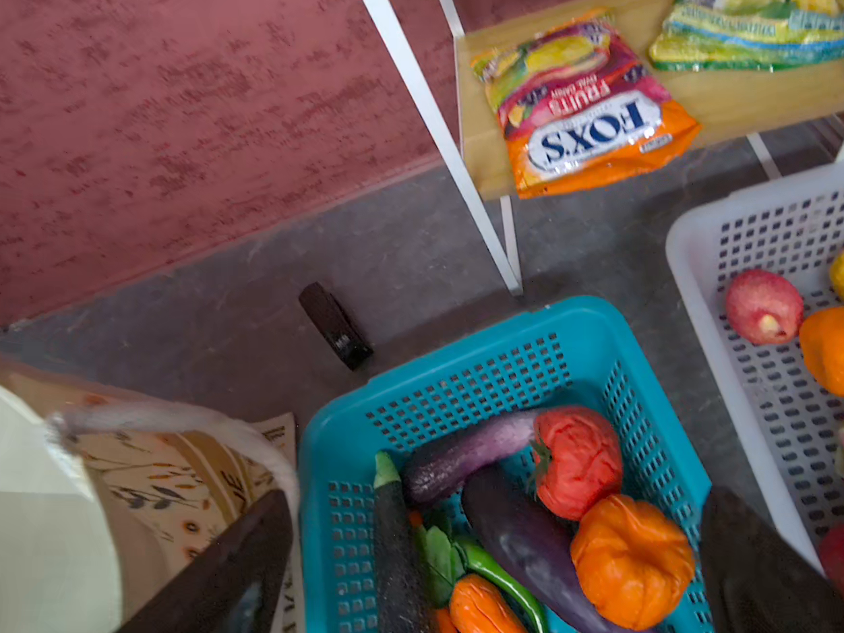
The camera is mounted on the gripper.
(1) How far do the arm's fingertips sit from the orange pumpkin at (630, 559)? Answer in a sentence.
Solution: From the fingertips, the distance to the orange pumpkin at (630, 559) comes to 23 cm.
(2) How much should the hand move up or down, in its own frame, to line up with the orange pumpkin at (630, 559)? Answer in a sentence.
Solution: For the arm to point straight at the orange pumpkin at (630, 559), its up/down shift in the end effector's frame is 19 cm down.
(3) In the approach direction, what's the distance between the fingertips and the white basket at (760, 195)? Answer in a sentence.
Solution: The gripper's remaining advance to be level with the white basket at (760, 195) is 27 cm.
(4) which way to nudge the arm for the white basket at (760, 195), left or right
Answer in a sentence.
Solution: Relative to my fingers, the white basket at (760, 195) is on my right.
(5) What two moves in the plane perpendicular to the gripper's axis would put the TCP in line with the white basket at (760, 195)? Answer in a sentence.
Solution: In the end effector's frame, pointing the fingers straight at the white basket at (760, 195) calls for a shift of 21 cm right and 3 cm down.
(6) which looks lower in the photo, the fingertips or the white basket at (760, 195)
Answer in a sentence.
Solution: In the photo, the fingertips appear lower than the white basket at (760, 195).
